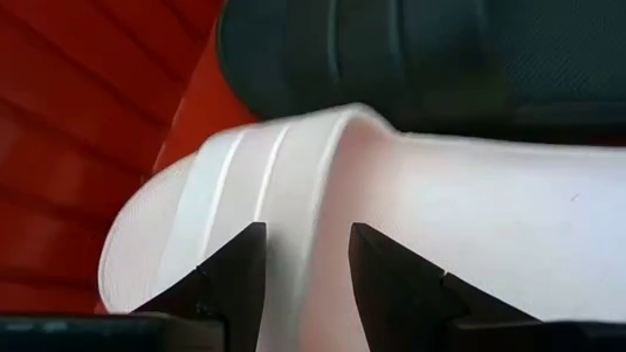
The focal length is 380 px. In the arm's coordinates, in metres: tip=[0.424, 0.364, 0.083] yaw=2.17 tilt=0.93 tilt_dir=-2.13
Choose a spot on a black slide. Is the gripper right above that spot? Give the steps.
Black slide: pixel (425, 29)
Where the gripper would land: (310, 239)
Gap right in the picture ≈ 0.043 m
Gap up in the picture ≈ 0.063 m
Picture right, in the arm's axes = (cos(yaw), sin(yaw)) = (cos(2.17), sin(2.17)) = (-0.564, 0.826)
Picture up, in the arm's axes = (-sin(yaw), cos(yaw)) = (-0.826, -0.564)
Move = gap right · picture right + gap up · picture up = 0.043 · (-0.564, 0.826) + 0.063 · (-0.826, -0.564) = (-0.076, 0.000) m
New position = tip + move = (0.424, 0.364) + (-0.076, 0.000) = (0.348, 0.364) m
Length of the move = √((-0.076)² + 0.000²) = 0.076 m
Lined up (within 0.02 m)? 0.076 ≥ 0.02, so no
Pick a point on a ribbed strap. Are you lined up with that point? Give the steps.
Ribbed strap: pixel (236, 170)
Where the gripper would land: (310, 239)
Gap right in the picture ≈ -0.027 m
Gap up in the picture ≈ 0.029 m
Picture right, in the arm's axes = (cos(yaw), sin(yaw)) = (cos(2.17), sin(2.17)) = (-0.564, 0.826)
Picture up, in the arm's axes = (-sin(yaw), cos(yaw)) = (-0.826, -0.564)
Move = gap right · picture right + gap up · picture up = -0.027 · (-0.564, 0.826) + 0.029 · (-0.826, -0.564) = (-0.009, -0.039) m
New position = tip + move = (0.424, 0.364) + (-0.009, -0.039) = (0.415, 0.325) m
Length of the move = √((-0.009)² + (-0.039)²) = 0.040 m
Lined up (within 0.02 m)? 0.040 ≥ 0.02, so no
